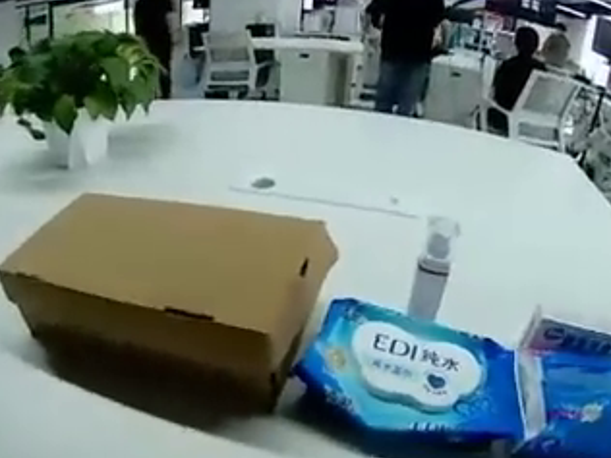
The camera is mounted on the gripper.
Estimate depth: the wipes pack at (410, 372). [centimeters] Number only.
30
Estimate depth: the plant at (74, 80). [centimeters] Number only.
67
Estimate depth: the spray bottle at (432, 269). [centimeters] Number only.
34
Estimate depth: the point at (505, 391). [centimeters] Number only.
28
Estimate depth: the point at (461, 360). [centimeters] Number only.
31
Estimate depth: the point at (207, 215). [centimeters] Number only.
39
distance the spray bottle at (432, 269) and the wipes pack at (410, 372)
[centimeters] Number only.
9
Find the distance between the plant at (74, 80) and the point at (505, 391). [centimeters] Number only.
85
